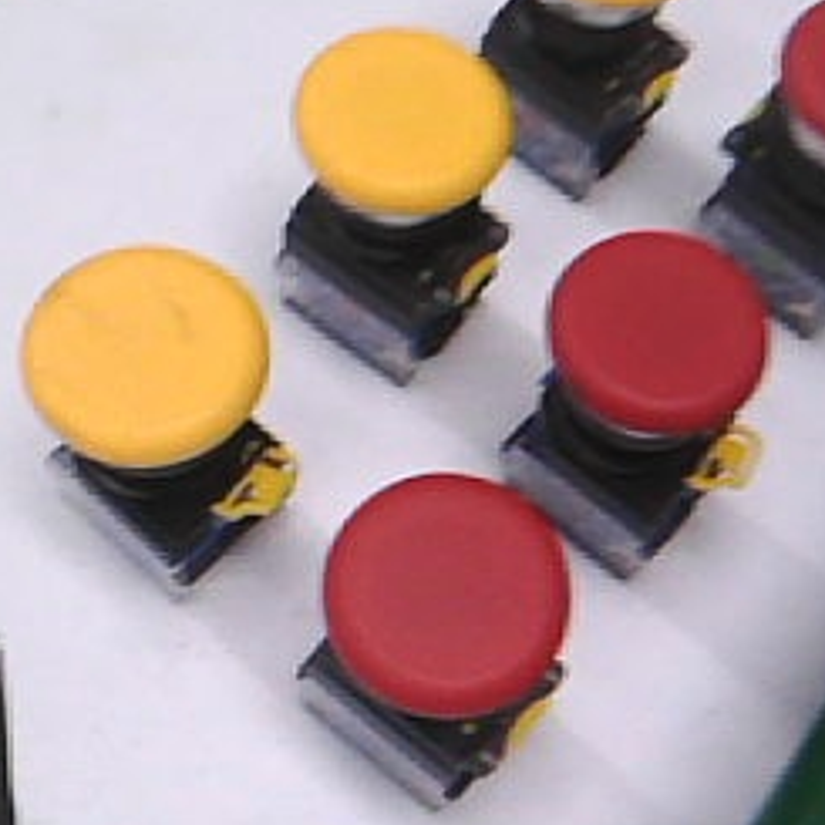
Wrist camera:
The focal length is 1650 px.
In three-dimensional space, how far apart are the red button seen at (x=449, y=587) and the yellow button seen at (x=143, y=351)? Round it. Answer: 0.06 m.
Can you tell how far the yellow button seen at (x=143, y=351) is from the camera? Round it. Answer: 0.26 m.
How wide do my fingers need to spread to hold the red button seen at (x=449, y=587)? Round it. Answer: 0.04 m.
